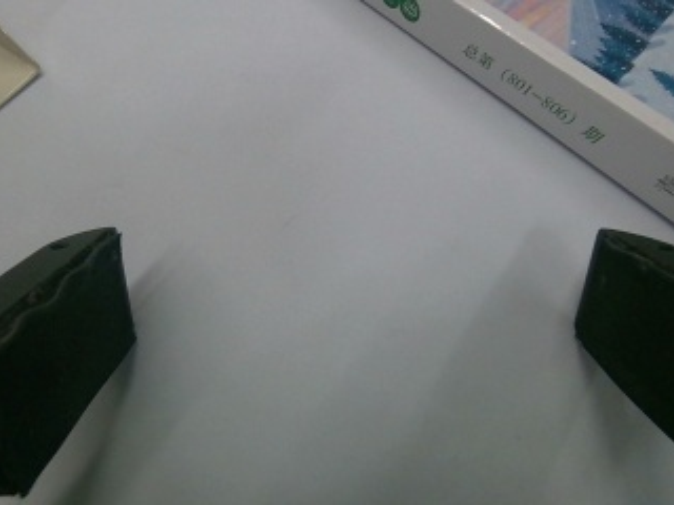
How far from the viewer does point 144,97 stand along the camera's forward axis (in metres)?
0.118

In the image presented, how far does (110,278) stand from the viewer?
0.077 metres

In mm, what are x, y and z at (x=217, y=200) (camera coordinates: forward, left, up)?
(107, 28, 12)

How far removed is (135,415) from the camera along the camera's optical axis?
0.291ft

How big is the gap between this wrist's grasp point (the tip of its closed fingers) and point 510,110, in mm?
55

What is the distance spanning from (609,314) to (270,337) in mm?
63

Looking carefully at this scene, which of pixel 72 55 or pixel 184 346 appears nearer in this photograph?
pixel 184 346

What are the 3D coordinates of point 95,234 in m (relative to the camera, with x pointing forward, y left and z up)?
(0.077, 0.042, 0.003)

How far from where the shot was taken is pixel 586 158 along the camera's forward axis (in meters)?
0.113

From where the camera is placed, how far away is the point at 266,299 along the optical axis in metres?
0.099

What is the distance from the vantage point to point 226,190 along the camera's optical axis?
10.8cm

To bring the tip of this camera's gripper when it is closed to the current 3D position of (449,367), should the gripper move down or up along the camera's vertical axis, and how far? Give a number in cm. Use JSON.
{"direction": "down", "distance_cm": 2.2}

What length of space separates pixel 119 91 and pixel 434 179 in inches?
3.36

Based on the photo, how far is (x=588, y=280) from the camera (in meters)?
0.084

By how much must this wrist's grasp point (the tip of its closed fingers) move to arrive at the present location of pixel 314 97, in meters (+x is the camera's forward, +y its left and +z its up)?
(0.007, 0.012, 0.042)

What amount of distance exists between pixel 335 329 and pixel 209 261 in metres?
0.032

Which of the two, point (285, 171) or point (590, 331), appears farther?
point (285, 171)

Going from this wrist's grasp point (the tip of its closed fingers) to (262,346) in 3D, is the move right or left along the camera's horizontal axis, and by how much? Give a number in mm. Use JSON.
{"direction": "left", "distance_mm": 22}

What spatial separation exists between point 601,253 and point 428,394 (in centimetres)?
4.1

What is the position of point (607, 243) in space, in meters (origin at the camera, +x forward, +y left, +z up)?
(0.079, -0.046, 0.002)

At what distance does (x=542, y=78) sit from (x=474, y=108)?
0.018 m

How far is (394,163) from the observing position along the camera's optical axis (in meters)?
0.112

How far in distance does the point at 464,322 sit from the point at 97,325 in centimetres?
7.1

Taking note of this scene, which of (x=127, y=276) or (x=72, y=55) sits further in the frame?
(x=72, y=55)

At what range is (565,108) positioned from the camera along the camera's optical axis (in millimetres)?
108
